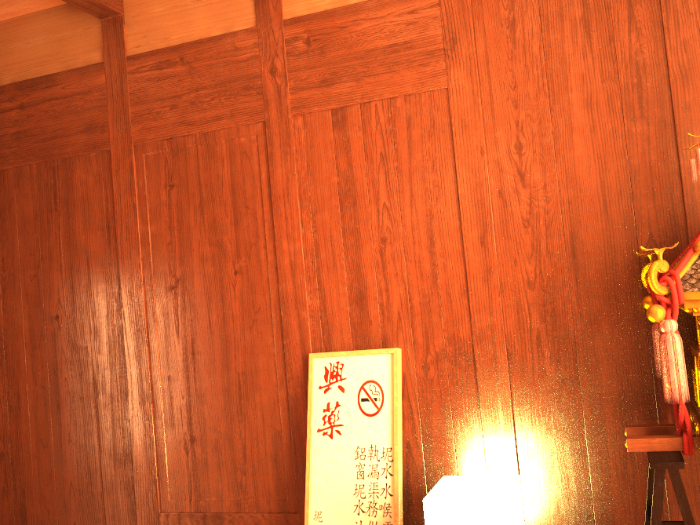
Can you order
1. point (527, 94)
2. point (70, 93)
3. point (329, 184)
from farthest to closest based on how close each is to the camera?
1. point (70, 93)
2. point (329, 184)
3. point (527, 94)

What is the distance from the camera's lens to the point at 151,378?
3.20 metres

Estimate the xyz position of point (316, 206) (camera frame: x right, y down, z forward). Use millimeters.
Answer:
(-138, -234, 2919)

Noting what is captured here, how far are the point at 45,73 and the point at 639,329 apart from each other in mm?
2945

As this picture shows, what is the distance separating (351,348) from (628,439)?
1.16 meters

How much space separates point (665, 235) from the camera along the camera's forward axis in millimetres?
2417

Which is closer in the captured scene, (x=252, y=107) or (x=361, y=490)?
(x=361, y=490)

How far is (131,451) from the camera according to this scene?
3.23 meters

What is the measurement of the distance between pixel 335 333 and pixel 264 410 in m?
0.47

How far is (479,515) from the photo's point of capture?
7.23ft

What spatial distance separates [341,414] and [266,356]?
1.47ft

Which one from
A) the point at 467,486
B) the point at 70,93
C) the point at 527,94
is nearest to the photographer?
the point at 467,486

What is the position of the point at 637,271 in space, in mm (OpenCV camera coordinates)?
(1041, 34, 2450)

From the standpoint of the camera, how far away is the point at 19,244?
11.5ft

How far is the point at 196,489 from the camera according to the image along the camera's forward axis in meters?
3.11

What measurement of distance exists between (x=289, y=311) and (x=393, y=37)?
121cm

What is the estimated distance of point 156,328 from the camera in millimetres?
3200

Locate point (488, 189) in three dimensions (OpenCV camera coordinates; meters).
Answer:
(0.53, -0.28, 2.64)

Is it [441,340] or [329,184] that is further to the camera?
[329,184]

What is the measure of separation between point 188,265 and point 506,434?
1556 millimetres

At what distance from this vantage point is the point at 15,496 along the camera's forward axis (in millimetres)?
3476

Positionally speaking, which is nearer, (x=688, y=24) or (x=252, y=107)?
(x=688, y=24)

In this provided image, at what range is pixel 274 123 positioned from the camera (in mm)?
2989
